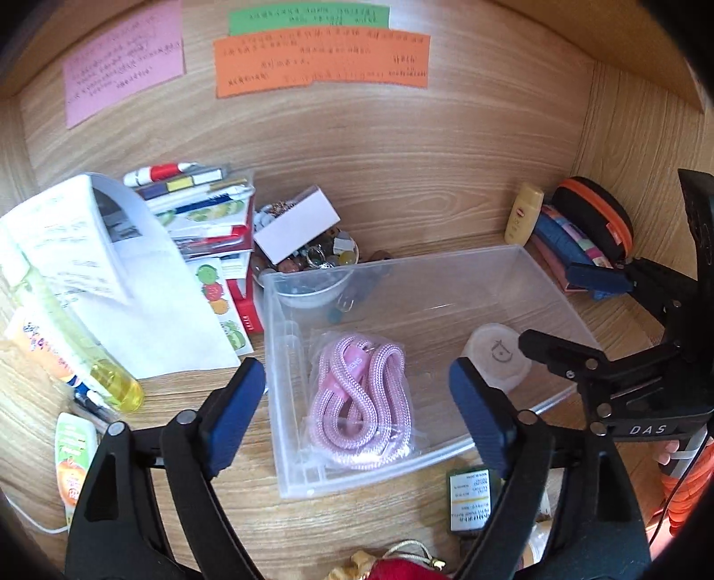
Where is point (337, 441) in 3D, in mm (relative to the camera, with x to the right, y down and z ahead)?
(-14, 103, 163)

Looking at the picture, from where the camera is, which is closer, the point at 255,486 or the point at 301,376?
the point at 255,486

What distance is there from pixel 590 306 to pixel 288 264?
402mm

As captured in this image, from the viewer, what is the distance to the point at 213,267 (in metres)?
0.186

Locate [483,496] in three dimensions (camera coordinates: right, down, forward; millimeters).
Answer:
(81, 134, 124)

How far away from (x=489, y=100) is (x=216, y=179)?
1.022 feet

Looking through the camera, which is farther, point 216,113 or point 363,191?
point 363,191

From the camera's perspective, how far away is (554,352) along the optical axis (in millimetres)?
113

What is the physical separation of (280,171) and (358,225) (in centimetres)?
11.5

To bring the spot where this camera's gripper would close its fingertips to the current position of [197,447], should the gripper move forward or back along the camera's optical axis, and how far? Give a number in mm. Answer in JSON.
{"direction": "back", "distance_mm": 68}

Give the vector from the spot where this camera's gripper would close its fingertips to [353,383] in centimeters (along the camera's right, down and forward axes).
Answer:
(-0.3, 3.6, 6.4)

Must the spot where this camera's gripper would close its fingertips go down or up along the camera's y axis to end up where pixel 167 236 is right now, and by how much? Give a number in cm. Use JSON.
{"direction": "up", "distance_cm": 6.4}

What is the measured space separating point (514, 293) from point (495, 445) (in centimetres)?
24.7

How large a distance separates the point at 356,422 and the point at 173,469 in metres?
0.144

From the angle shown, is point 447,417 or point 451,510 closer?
point 451,510

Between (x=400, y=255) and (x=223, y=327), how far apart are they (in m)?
0.236

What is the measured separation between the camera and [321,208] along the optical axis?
222mm

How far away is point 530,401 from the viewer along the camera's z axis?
206mm

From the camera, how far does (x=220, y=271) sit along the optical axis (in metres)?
0.190

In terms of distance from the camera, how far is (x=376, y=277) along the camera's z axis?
0.240 meters

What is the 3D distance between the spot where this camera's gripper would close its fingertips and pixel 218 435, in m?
0.076

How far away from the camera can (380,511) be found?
0.493 feet

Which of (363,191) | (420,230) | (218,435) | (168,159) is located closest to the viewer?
(218,435)

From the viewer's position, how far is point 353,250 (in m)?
0.269

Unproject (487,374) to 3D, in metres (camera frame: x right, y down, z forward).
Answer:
(0.105, 0.070, 0.198)

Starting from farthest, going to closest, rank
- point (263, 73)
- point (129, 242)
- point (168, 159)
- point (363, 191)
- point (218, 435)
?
point (363, 191)
point (168, 159)
point (263, 73)
point (129, 242)
point (218, 435)

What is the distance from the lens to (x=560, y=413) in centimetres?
19.2
